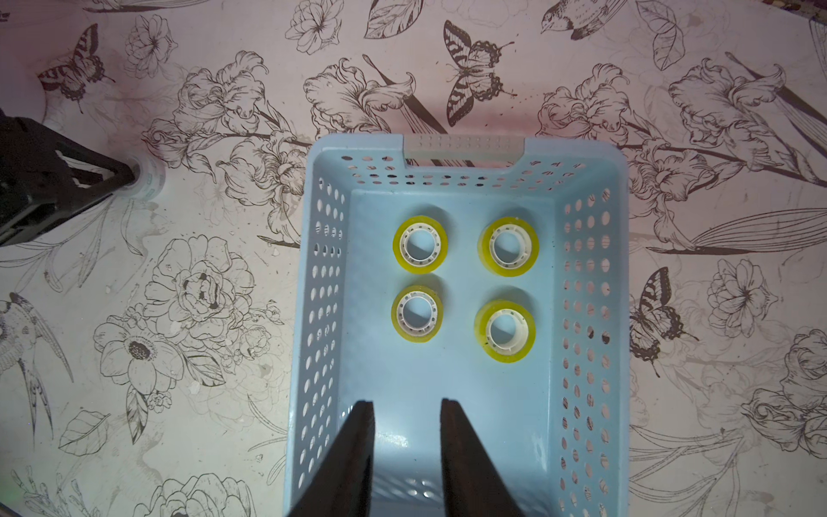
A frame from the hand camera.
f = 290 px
Q1. Measure how far the yellow roll at (x=512, y=350) is from the gripper's fingertips.
A1. Approximately 180 mm

Q2. Relative to my gripper, is the blue basket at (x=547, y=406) on the left or the right?
A2. Right

Q3. Is the gripper going to be short of the blue basket even after moving 70 mm in the direction it points?
A3. Yes

